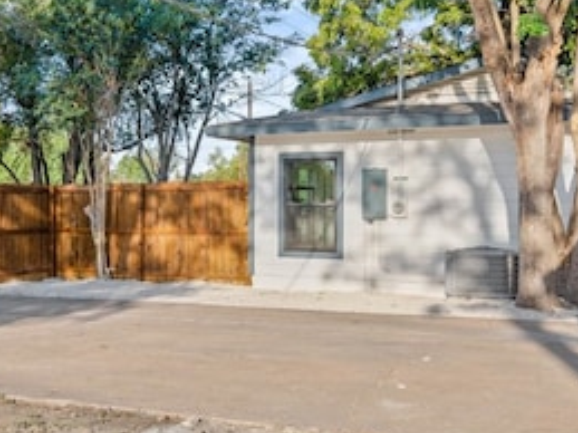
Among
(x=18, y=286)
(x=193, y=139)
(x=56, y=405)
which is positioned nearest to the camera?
(x=56, y=405)

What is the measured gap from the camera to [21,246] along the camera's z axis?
1458 cm

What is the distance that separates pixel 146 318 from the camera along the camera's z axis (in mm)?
9889

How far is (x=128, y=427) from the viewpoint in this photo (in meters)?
4.81

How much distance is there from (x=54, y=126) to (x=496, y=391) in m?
12.9

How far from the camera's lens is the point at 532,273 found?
441 inches

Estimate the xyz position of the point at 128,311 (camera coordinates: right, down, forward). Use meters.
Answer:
(-2.08, 1.23, 10.55)

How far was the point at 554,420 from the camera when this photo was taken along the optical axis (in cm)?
542

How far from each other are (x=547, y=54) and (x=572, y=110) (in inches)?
38.6

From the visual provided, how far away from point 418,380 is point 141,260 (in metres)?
9.30

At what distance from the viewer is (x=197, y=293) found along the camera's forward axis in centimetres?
1271

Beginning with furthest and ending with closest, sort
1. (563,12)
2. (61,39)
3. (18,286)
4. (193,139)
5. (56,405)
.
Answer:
(193,139)
(61,39)
(18,286)
(563,12)
(56,405)

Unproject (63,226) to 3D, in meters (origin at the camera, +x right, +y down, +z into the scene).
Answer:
(-4.32, 0.20, 15.45)

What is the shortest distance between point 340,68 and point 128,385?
53.4ft

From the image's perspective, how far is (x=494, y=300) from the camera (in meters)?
12.1

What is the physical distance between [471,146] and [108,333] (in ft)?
21.7

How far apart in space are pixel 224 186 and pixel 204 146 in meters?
7.77

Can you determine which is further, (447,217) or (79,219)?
(79,219)

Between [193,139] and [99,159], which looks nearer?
[99,159]

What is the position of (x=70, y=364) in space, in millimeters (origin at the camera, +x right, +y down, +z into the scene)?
(-1812, 1239, 6702)

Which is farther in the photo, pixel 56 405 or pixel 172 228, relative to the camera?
pixel 172 228

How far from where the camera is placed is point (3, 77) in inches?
699

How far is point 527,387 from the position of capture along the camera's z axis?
6.43m
